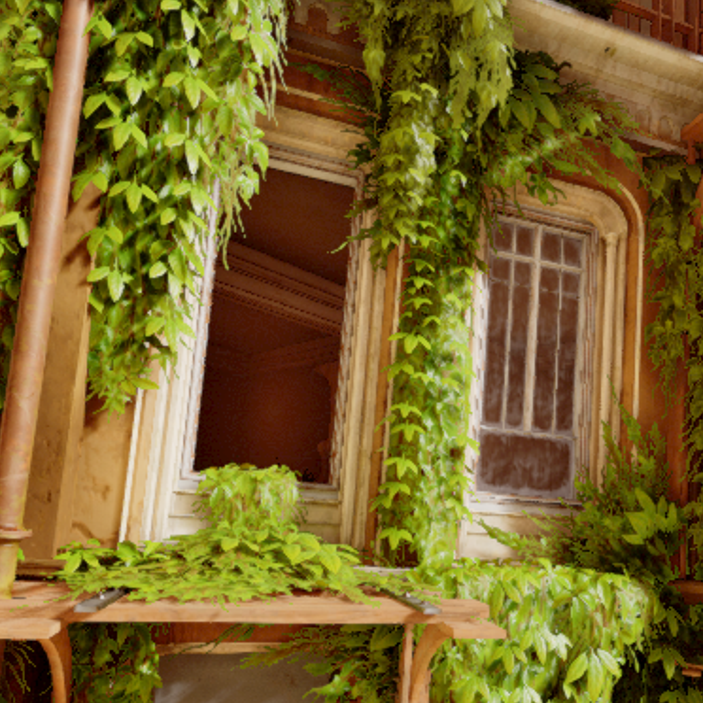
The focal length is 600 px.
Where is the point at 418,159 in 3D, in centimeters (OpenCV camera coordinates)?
(57, -145, 499)

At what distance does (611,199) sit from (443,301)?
6.96 feet

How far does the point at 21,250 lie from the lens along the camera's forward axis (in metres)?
4.01

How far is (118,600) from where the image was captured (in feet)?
10.4

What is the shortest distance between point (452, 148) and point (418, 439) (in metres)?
2.37

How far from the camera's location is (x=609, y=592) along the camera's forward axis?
4.19 m

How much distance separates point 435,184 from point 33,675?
14.4 ft

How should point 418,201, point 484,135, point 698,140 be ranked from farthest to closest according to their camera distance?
point 698,140, point 484,135, point 418,201

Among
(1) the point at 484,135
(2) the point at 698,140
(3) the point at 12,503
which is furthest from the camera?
(2) the point at 698,140

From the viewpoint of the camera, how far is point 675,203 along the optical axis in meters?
5.41

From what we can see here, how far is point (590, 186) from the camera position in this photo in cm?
549

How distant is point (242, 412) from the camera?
1478 cm

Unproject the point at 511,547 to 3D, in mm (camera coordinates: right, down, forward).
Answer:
(1301, 1591, 4600)

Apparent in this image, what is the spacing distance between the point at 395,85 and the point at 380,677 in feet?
14.4

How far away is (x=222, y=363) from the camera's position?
14555 millimetres

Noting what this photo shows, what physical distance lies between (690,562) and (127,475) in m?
4.47

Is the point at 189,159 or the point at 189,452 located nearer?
the point at 189,159

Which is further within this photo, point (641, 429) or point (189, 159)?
point (641, 429)

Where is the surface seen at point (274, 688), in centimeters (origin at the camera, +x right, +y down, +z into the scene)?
(-55, 242, 415)

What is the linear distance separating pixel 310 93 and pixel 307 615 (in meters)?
3.90

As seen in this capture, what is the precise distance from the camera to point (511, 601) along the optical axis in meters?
4.17

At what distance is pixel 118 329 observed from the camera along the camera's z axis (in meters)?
4.29
